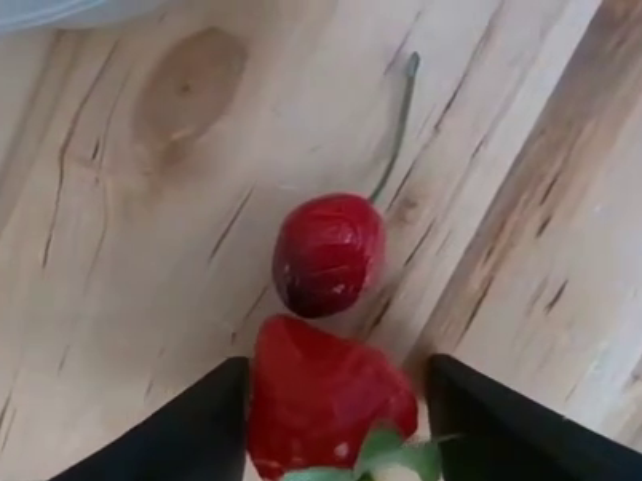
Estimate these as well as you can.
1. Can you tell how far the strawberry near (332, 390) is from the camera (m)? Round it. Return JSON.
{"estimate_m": 0.09}
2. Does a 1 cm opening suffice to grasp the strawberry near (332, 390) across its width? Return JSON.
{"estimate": false}
